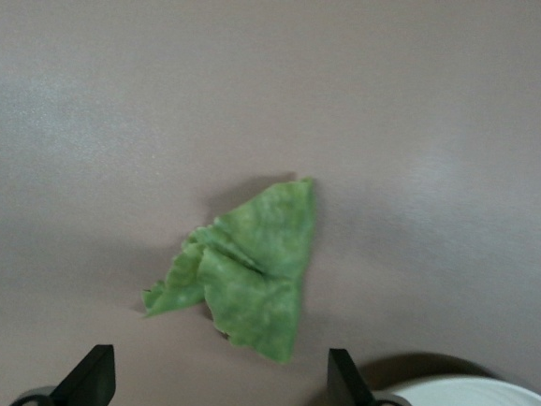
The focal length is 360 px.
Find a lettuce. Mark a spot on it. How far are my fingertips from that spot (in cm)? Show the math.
Where the fingertips would meet: at (221, 365), depth ≈ 16.4 cm
Lettuce: at (255, 271), depth ≈ 22.3 cm
Forward = object depth - fingertip depth = 22.3 - 16.4 = 5.9 cm
Right of the fingertips ≈ 1.7 cm
Down from the fingertips ≈ -3.6 cm
Straight-line distance = √(forward² + right² + down²) = √(5.9² + 1.7² + (-3.6)²) = 7.1 cm
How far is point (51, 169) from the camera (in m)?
0.22
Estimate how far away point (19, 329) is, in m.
0.24
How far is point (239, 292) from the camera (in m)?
0.22
